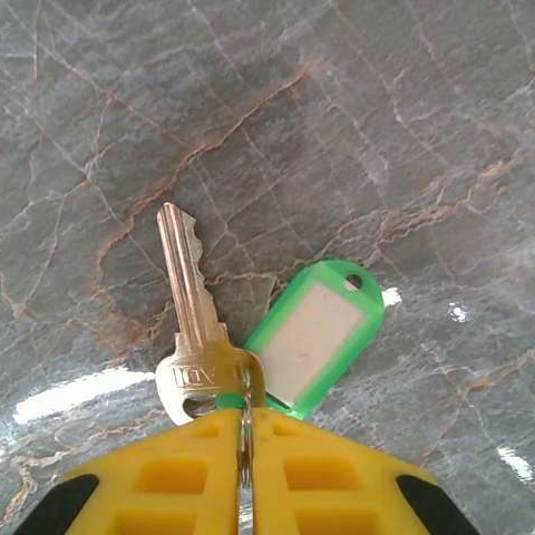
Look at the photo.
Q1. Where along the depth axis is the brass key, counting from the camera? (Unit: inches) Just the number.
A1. 3.8

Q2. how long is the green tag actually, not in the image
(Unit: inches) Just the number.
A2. 1.3

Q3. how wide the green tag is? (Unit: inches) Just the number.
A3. 0.9

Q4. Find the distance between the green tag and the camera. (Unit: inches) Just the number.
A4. 3.7

